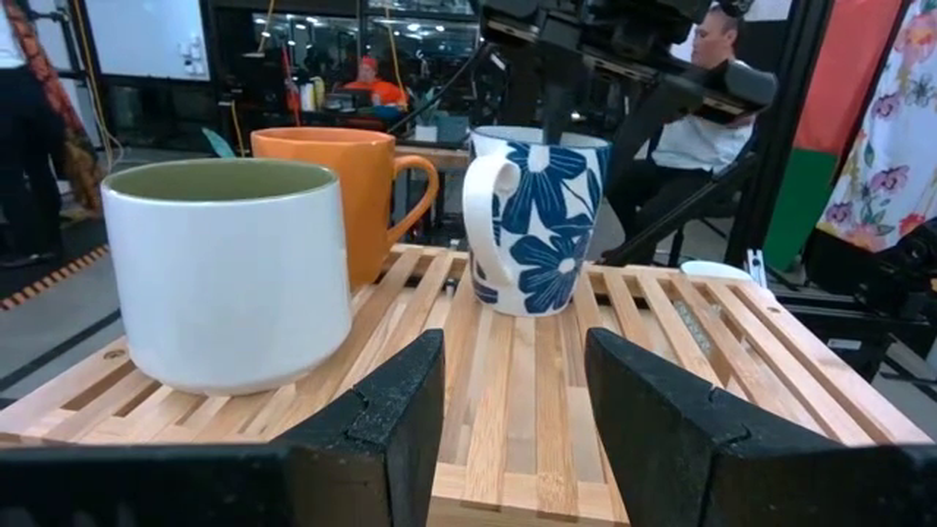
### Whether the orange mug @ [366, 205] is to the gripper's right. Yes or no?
No

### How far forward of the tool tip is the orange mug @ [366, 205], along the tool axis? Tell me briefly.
19.6 centimetres from the fingertips.

